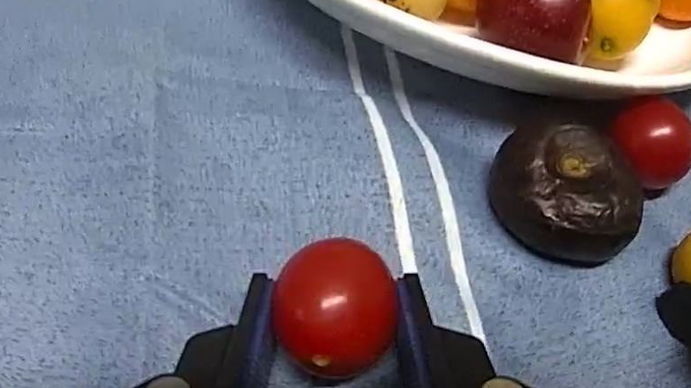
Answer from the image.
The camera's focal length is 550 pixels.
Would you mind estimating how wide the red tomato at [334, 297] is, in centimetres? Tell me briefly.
Approximately 2.6 cm.
